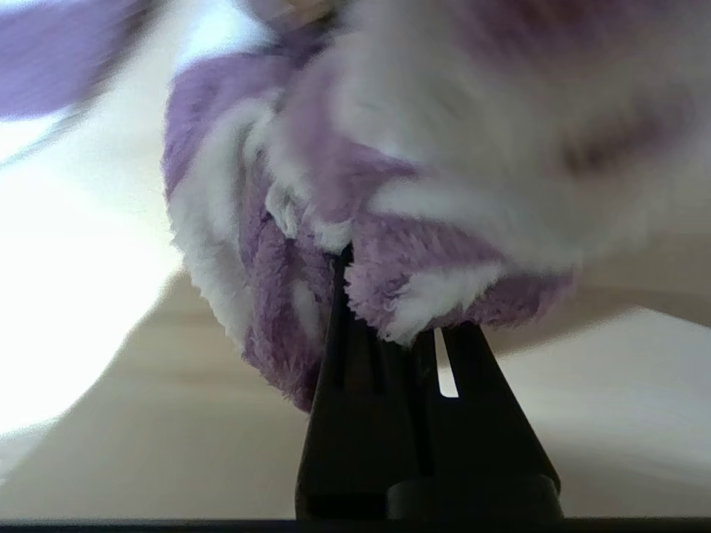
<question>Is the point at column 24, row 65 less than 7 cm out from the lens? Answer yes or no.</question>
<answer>no</answer>
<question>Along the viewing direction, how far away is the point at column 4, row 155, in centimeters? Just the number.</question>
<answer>18.4</answer>
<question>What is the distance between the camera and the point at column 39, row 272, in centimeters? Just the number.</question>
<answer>20.5</answer>
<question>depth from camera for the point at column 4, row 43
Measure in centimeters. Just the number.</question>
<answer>15.9</answer>
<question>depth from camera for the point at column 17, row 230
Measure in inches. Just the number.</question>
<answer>7.8</answer>
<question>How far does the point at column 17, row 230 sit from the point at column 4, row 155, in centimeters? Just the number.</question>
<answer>3.2</answer>
